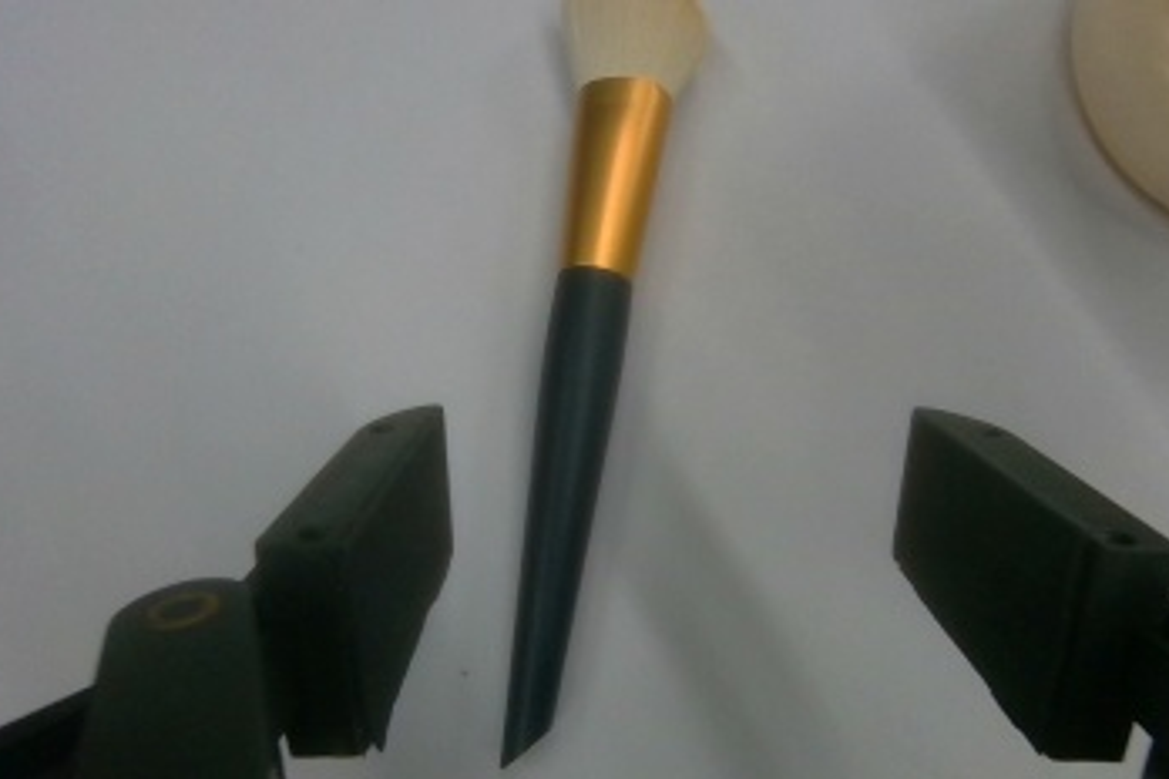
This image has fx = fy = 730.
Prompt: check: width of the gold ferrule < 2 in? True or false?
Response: True.

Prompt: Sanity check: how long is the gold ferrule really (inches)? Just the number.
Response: 1.7

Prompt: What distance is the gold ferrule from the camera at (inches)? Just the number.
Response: 6.4

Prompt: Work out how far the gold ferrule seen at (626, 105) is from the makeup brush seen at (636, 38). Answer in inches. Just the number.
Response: 0.6

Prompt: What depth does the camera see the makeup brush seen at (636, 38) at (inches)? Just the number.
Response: 6.3

